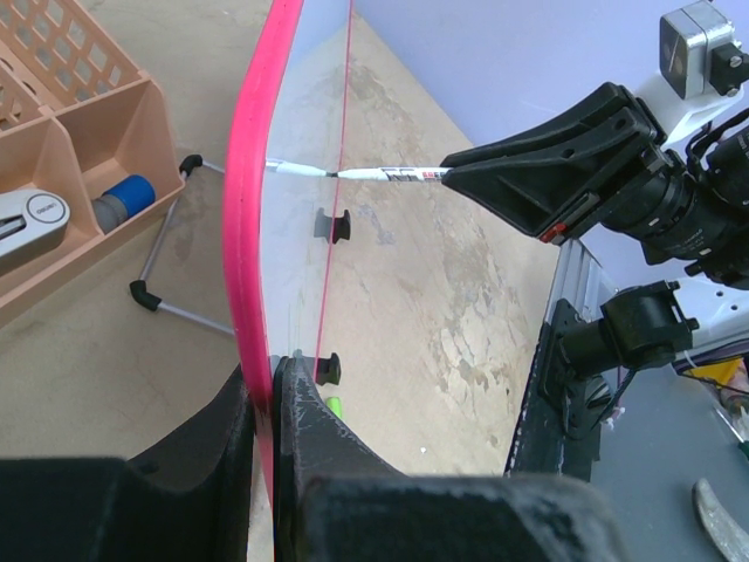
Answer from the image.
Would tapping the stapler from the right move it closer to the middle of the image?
No
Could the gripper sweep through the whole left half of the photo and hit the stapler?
Yes
